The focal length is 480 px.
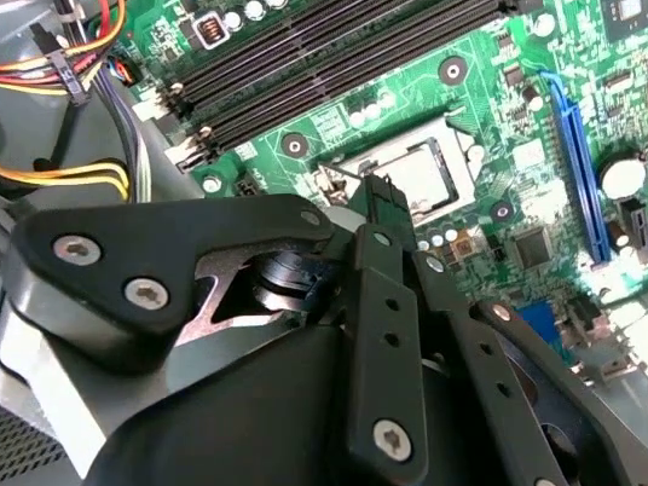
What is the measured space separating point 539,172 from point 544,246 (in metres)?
0.04

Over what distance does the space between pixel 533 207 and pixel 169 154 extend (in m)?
0.17

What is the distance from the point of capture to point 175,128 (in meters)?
0.19

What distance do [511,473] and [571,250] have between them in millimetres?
205

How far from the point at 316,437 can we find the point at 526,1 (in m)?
0.16

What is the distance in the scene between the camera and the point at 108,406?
6.9cm

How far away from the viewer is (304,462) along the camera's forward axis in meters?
0.06

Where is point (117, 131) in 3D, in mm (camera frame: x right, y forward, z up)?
(-94, 223, 51)

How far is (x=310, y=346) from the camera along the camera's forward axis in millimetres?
83

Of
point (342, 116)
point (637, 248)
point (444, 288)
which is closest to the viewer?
point (444, 288)

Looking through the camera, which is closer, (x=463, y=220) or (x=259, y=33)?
(x=259, y=33)

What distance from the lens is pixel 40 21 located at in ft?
0.56

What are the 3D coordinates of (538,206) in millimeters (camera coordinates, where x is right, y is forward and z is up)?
(105, 228, 18)

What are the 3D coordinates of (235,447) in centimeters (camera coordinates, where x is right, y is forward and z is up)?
(-1.1, 6.1, -2.6)

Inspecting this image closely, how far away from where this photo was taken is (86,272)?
0.07 meters

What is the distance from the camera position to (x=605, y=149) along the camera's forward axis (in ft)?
0.69

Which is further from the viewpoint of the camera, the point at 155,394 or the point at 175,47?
the point at 175,47

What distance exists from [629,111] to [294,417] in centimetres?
20.9

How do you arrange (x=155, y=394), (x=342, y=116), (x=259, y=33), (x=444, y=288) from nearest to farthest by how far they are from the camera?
(x=155, y=394) → (x=444, y=288) → (x=259, y=33) → (x=342, y=116)

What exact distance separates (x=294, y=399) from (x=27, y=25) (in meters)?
0.20

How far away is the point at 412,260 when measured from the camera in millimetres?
124

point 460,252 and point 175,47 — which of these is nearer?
point 175,47

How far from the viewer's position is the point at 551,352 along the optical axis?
0.11 meters
